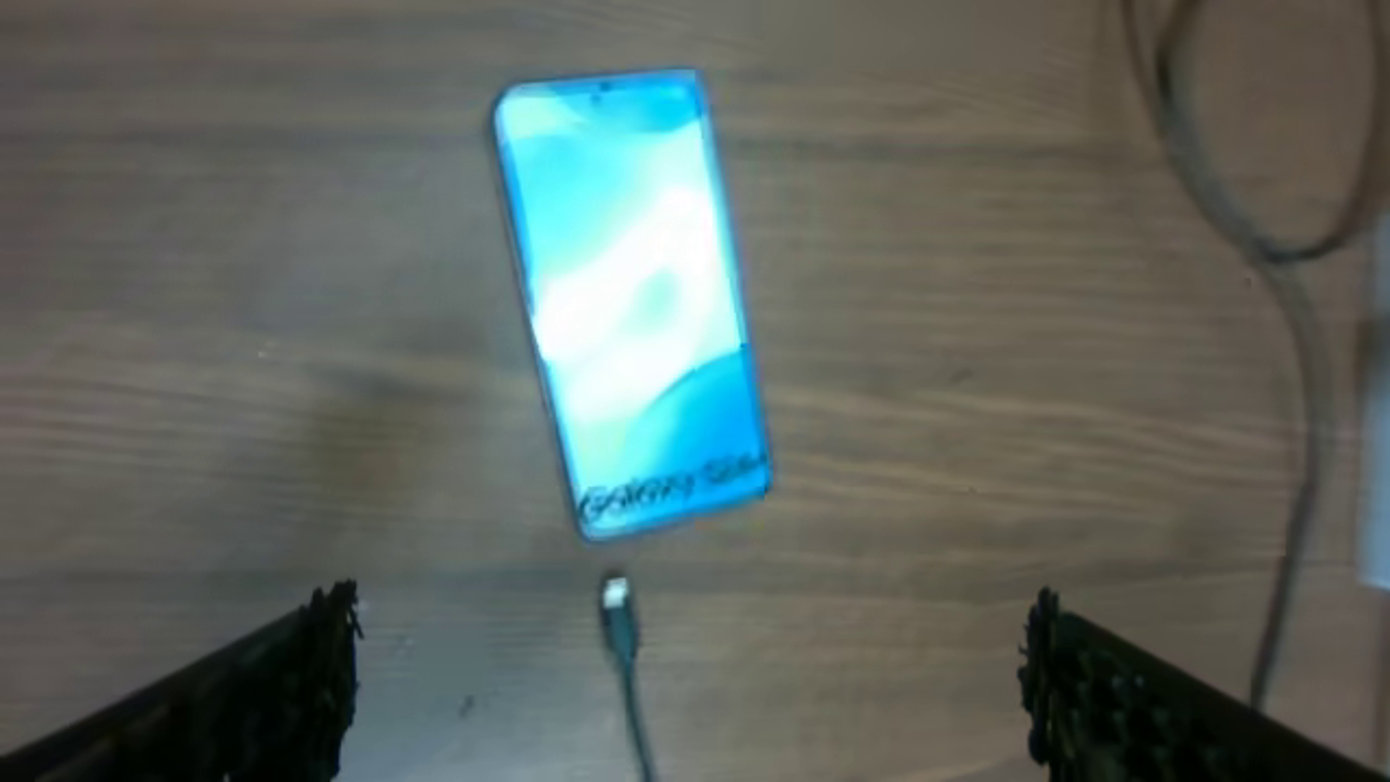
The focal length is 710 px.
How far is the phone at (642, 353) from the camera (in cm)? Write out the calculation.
Real size ≈ 15.9 cm
Edge pixels: (595, 78), (671, 521)
Size in the image = √((671 − 595)² + (521 − 78)²) = 449 px
Depth = focal length × real size / size in the image = 710 × 15.9 / 449 = 25.1 cm
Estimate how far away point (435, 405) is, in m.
0.239
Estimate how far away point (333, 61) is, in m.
0.226
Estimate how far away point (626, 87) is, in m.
0.247
